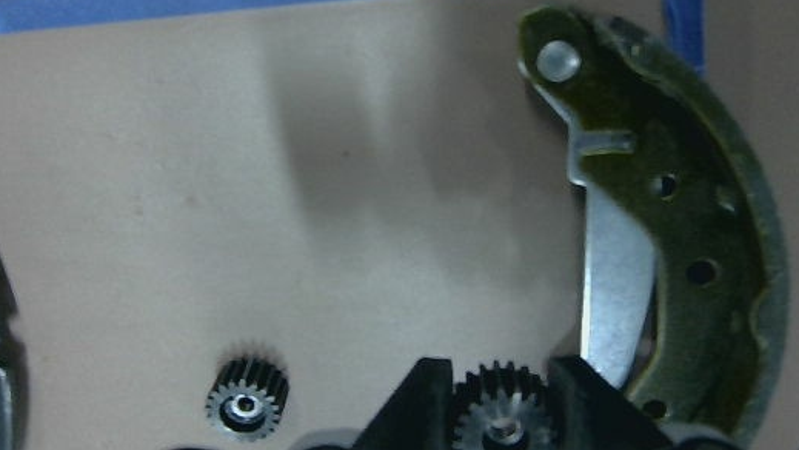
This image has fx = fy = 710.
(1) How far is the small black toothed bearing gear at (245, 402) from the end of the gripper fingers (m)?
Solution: 0.087 m from the fingertips.
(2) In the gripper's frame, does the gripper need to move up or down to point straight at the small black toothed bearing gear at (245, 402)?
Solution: Go down.
